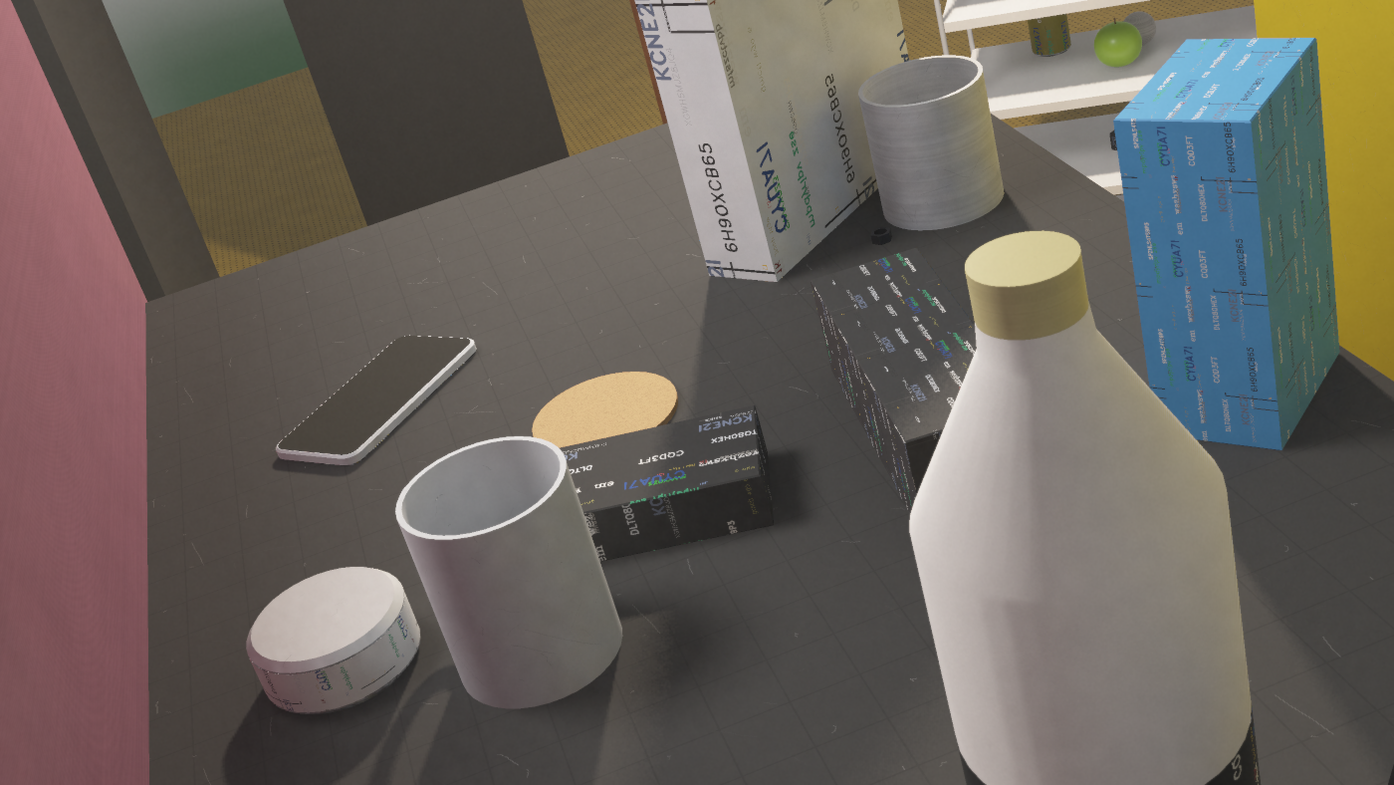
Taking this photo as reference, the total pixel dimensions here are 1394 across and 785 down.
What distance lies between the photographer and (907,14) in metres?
4.340

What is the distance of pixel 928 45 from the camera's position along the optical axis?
13.515 feet

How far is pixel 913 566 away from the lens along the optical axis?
873mm

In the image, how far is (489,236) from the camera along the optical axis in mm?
1371

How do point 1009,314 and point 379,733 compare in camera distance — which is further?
point 379,733

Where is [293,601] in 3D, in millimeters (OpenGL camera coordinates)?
(-213, -110, -919)

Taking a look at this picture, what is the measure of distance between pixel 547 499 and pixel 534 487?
0.070 metres

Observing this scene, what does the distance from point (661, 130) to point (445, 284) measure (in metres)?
0.268

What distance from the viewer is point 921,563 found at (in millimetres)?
488

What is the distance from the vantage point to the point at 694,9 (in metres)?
1.091

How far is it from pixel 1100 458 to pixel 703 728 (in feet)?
1.289

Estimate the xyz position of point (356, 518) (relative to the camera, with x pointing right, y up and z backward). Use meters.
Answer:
(-0.204, -0.076, -1.047)

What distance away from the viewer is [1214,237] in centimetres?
83.4

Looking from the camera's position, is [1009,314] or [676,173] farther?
[676,173]

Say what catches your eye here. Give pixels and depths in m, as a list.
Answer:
- box [1232,235]: 0.828 m
- coaster [606,408]: 1.079 m

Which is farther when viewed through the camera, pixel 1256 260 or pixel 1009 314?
pixel 1256 260

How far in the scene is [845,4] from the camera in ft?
3.958

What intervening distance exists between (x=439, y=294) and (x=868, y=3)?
37.8 cm
